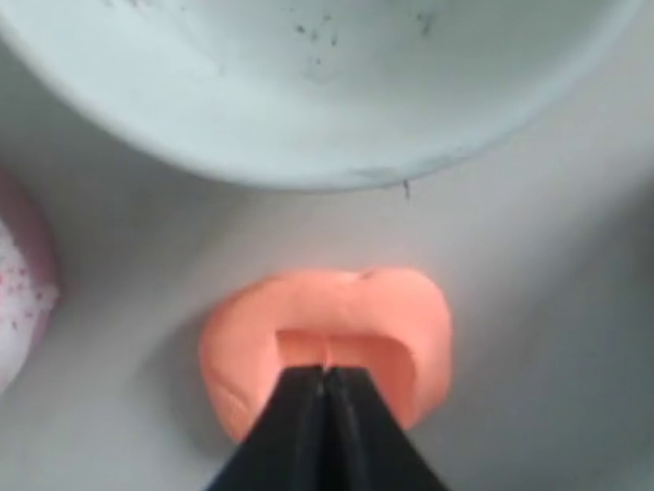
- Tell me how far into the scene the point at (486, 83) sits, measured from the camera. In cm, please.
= 14.5
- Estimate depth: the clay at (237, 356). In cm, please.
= 17.9
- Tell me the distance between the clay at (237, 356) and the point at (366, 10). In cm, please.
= 8.4
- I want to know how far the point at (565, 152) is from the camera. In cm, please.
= 19.1
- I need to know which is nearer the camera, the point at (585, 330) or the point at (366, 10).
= point at (366, 10)
